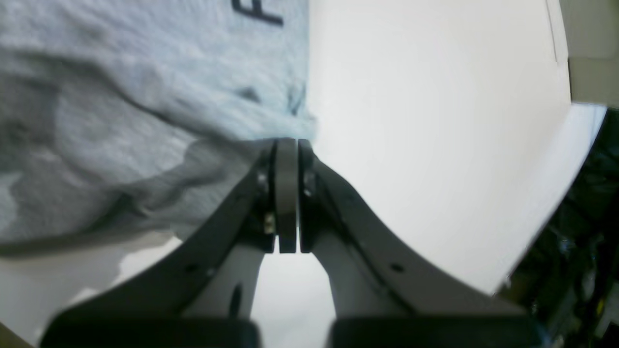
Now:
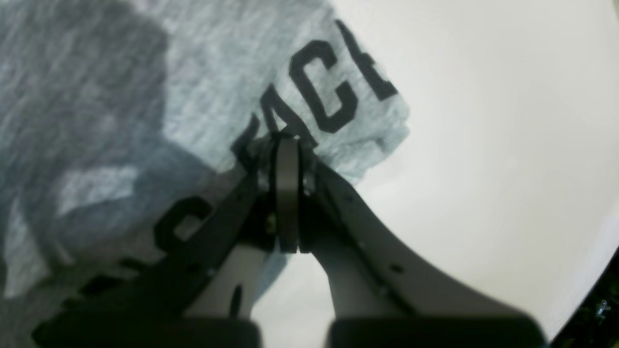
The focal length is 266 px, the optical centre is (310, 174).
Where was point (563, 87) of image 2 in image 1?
[494, 63]
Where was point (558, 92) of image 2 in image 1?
[491, 66]
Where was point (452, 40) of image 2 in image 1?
[428, 28]
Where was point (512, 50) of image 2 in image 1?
[461, 37]
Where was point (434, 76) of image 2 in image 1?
[420, 49]
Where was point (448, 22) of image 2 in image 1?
[426, 18]
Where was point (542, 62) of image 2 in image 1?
[479, 46]
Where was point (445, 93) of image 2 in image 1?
[426, 60]
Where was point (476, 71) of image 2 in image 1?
[442, 48]
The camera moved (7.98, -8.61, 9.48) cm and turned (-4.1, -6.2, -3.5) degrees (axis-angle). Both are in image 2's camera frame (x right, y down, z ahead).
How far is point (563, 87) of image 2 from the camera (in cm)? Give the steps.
In image 1: (494, 63)
Lens distortion: small
Corrected for the turn = (494, 63) rotated by (4.1, 6.2, 3.5) degrees = (556, 43)
Disparity in y = 43 - 87 = -44 px
Pixels from centre = 43 - 174 = -131 px
Depth = (focal length · move down - pixels from centre · move ahead) / disparity = (266 · (-8.61) - (-131) · 9.48) / (-44) = (-2290.26 - (-1241.88)) / (-44) = -1048.38 / (-44) = 23.8 cm
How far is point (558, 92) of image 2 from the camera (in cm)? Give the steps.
In image 1: (491, 66)
Lens distortion: small
Corrected for the turn = (491, 66) rotated by (4.1, 6.2, 3.5) degrees = (552, 46)
Disparity in y = 46 - 92 = -46 px
Pixels from centre = 46 - 174 = -128 px
Depth = (focal length · move down - pixels from centre · move ahead) / disparity = (266 · (-8.61) - (-128) · 9.48) / (-46) = (-2290.26 - (-1213.44)) / (-46) = -1076.82 / (-46) = 23.4 cm
